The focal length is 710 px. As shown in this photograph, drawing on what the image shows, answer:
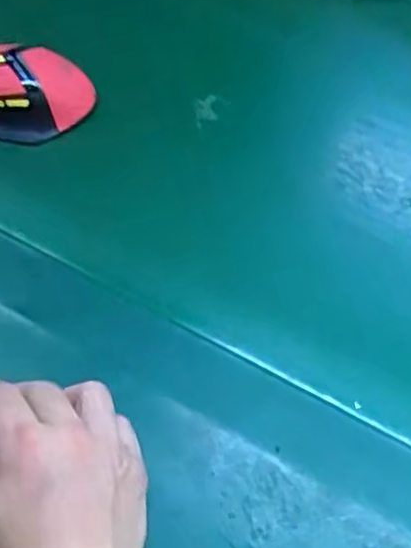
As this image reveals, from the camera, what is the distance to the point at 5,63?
0.580m

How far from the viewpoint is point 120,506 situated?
0.347 m

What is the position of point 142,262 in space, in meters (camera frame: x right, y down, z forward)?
(-0.055, -0.007, 0.622)

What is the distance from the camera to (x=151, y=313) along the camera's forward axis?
645mm

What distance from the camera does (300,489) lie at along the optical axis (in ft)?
1.423

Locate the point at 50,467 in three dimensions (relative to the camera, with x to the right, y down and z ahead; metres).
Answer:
(-0.077, 0.096, 0.337)

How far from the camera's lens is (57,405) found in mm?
371

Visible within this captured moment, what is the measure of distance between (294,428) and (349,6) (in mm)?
435

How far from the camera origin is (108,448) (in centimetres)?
35.8

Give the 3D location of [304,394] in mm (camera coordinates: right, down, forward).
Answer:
(67, 83, 477)

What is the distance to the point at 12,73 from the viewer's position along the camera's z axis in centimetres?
57.3

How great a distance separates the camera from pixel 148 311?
0.646 meters

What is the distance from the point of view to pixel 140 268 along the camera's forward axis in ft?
2.044
